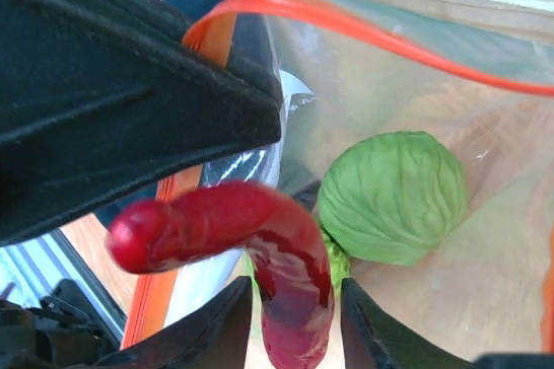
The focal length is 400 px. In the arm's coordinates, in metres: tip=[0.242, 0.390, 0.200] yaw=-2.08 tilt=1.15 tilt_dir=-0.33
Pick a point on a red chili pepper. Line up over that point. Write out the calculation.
Red chili pepper: at (154, 236)
Going straight down, the gripper lands at: (295, 288)
Error right in the picture ≈ 0.009 m (measured parallel to the ground, though from here the point appears left of the landing spot)
Error up in the picture ≈ 0.000 m
Picture right, in the arm's axes = (cos(yaw), sin(yaw)) = (cos(-2.08), sin(-2.08)) = (-0.487, -0.873)
Picture up, in the arm's axes = (-sin(yaw), cos(yaw)) = (0.873, -0.487)
Move = error right × picture right + error up × picture up = 0.009 × (-0.487, -0.873) + 0.000 × (0.873, -0.487) = (-0.004, -0.008) m
Goal = tip + move = (0.242, 0.390) + (-0.004, -0.008) = (0.238, 0.382) m
Length of the move = √((-0.004)² + (-0.008)²) = 0.009 m
Lined up to begin with (within 0.02 m)? 0.009 < 0.02, so yes
